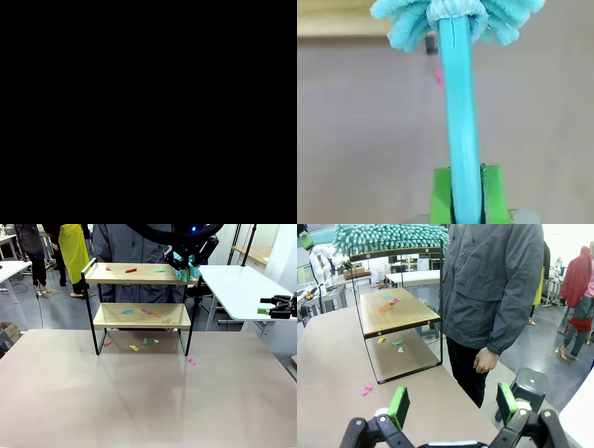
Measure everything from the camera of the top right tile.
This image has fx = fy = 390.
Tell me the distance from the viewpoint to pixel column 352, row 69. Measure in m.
about 0.523 m
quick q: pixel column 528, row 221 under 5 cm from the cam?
no
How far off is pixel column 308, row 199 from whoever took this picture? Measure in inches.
about 20.2 in
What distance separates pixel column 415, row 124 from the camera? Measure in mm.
about 544 mm
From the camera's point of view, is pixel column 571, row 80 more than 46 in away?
no
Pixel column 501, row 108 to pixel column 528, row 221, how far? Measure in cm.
about 45.9 cm
